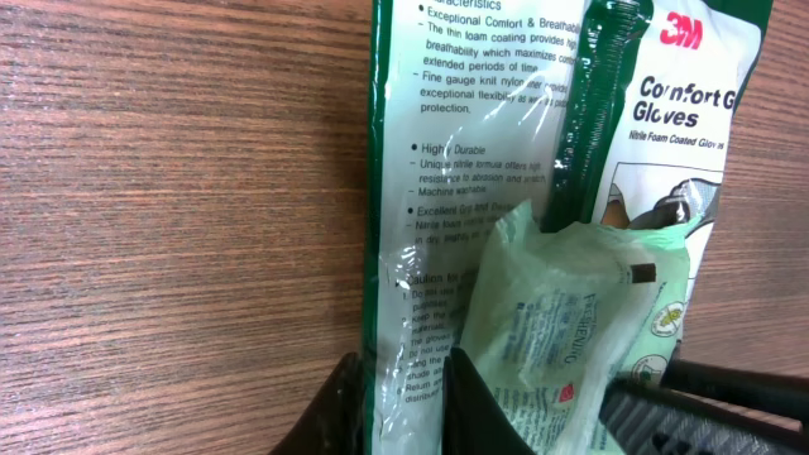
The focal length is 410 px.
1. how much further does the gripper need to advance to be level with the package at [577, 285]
0.9 in
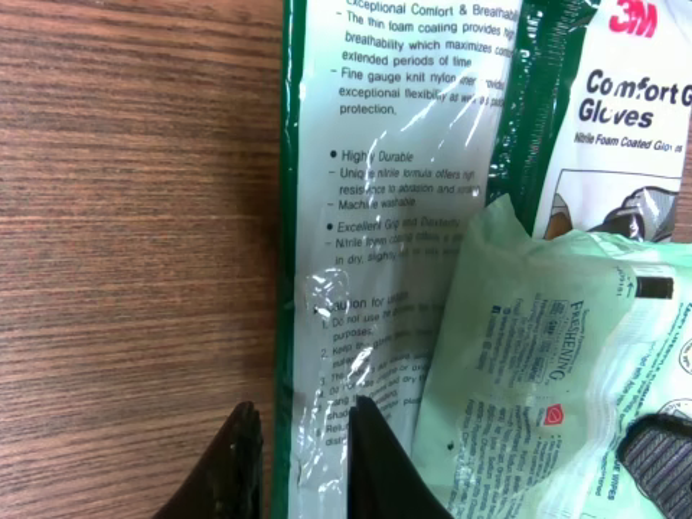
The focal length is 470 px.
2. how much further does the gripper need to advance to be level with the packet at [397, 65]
1.4 in
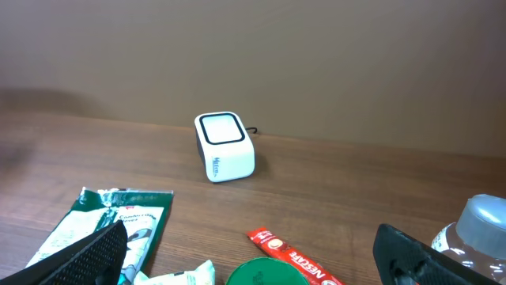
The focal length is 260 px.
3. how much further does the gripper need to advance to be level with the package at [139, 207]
8.9 in
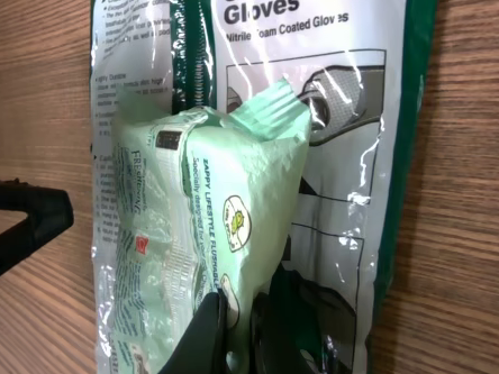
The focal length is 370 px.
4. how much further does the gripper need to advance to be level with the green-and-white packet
0.3 in
